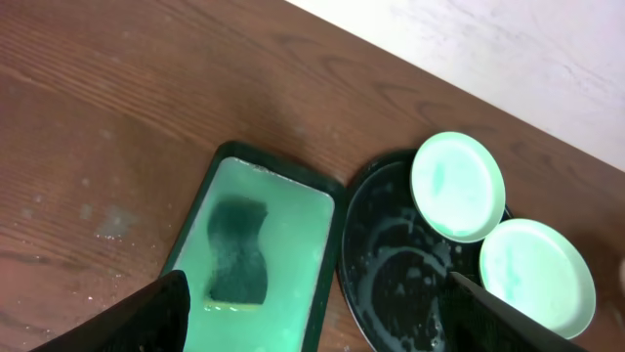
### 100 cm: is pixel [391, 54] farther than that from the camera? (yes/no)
No

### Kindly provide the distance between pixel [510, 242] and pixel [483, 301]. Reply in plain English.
The actual distance between pixel [510, 242] and pixel [483, 301] is close to 55.1 cm.

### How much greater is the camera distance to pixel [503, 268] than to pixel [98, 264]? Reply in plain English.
The difference in camera distance, pixel [503, 268] minus pixel [98, 264], is 17.8 cm.

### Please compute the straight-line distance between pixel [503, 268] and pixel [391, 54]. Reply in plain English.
Between pixel [503, 268] and pixel [391, 54], the distance is 44.2 cm.

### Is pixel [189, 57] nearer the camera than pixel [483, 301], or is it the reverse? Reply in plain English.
Measured from the camera, the closer of pixel [189, 57] and pixel [483, 301] is pixel [483, 301].

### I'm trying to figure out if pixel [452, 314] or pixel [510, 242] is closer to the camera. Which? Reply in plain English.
When pixel [452, 314] and pixel [510, 242] are compared by distance to the camera, the closer is pixel [452, 314].

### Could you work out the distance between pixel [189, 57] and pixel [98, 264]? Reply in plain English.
Pixel [189, 57] and pixel [98, 264] sit about 31.0 cm from each other.

